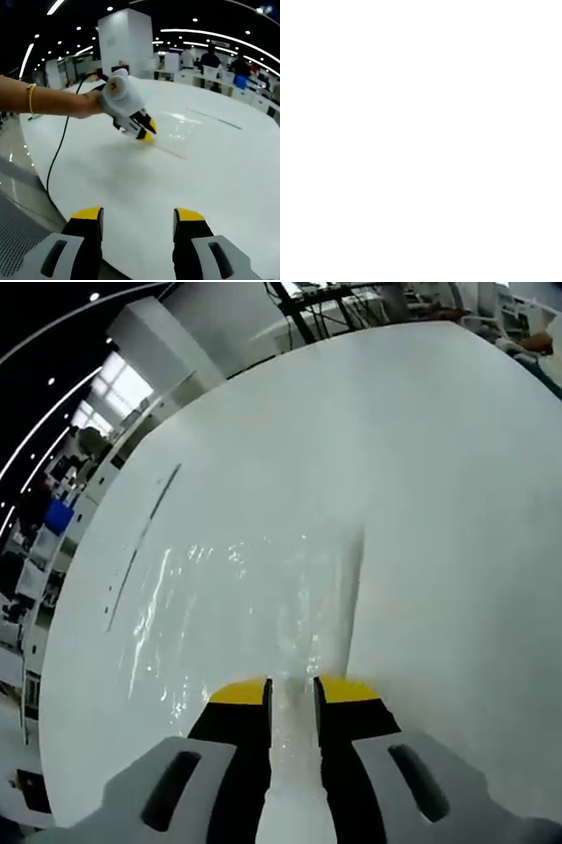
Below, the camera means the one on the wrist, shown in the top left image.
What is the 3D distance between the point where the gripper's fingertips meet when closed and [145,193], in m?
0.10

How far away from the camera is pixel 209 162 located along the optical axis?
270mm

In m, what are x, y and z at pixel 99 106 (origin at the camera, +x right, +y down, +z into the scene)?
(-0.079, -0.067, 0.227)

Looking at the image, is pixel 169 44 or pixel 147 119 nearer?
pixel 147 119

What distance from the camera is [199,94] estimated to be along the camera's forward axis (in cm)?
76.5

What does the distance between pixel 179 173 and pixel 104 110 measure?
0.660 ft

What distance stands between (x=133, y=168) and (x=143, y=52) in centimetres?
278.9

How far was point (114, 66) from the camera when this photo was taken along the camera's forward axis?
225.7cm

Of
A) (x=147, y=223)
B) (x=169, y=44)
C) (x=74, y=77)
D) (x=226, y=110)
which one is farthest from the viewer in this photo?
(x=74, y=77)

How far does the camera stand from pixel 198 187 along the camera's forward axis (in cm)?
21.8

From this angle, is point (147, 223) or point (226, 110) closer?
point (147, 223)

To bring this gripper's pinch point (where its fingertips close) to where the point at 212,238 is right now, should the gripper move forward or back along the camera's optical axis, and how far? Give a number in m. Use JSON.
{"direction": "back", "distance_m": 0.077}

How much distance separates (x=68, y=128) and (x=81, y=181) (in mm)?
289

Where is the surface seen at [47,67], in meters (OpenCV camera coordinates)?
(-3.447, -2.822, 3.071)

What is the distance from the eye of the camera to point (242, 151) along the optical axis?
0.953 feet

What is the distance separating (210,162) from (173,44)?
497.4 cm

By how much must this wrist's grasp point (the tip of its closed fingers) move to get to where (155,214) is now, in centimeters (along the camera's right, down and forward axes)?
(1.9, 6.2, 5.5)

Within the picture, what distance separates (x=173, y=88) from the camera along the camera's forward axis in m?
0.88

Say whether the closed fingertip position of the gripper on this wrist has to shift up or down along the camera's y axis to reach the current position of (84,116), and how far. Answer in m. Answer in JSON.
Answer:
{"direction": "up", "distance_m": 0.112}

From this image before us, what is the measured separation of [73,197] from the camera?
203 mm

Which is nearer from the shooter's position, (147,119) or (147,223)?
(147,223)

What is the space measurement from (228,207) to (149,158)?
0.702 feet

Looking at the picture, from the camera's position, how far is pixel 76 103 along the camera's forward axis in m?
0.20

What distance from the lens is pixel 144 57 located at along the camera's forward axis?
90.55 inches

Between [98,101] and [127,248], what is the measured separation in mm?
264

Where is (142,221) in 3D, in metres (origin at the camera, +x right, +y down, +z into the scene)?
(0.004, 0.133, 0.171)

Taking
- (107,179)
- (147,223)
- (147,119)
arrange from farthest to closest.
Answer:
(147,119) → (107,179) → (147,223)
